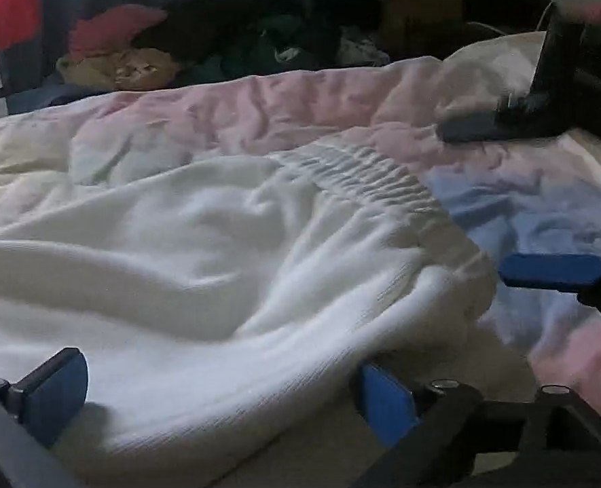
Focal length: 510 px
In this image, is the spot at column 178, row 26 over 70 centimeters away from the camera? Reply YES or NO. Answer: YES.
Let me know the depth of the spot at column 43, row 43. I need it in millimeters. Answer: 1318 millimeters.
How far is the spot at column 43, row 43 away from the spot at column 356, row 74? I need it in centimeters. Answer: 112.7 centimeters.
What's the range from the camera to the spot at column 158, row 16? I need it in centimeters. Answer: 134.5 centimeters.
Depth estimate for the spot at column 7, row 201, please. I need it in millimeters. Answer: 400 millimeters.
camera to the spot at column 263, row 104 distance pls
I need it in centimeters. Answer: 58.1 centimeters.
